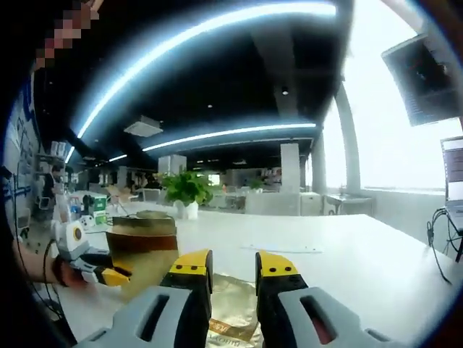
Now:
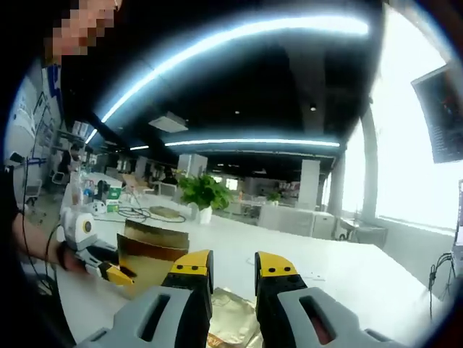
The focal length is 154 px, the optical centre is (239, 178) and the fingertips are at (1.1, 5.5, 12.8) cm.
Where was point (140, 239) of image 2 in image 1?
[129, 233]
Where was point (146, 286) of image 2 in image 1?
[144, 285]
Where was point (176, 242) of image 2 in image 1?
[166, 229]
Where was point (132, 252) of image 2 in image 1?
[123, 249]
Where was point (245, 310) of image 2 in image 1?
[246, 291]
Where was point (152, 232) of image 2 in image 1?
[141, 225]
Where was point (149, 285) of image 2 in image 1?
[147, 285]
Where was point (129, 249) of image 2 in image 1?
[120, 247]
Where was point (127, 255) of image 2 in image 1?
[120, 253]
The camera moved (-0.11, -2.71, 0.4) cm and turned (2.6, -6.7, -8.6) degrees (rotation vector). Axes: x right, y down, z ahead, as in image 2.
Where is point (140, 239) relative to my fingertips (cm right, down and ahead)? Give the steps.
Same point in image 1: (129, 233)
Lens distortion: too large to triangulate
Depth by eye ≈ 19.5 cm
Right of the camera ≈ -15.9 cm
Down from the camera ≈ 9.8 cm
From the fingertips = (right, down, depth) - fingertips = (-15.9, 9.8, 19.5) - (1.1, 5.5, 12.8) = (-17.0, 4.3, 6.7) cm
Between the fingers? no
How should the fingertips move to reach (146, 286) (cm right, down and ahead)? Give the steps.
Same point in image 1: (144, 285)
Lens distortion: too large to triangulate
Depth by eye ≈ 17.8 cm
Right of the camera ≈ -16.0 cm
Down from the camera ≈ 18.4 cm
From the fingertips = (right, down, depth) - fingertips = (-16.0, 18.4, 17.8) - (1.1, 5.5, 12.8) = (-17.1, 12.9, 5.0) cm
Between the fingers? no
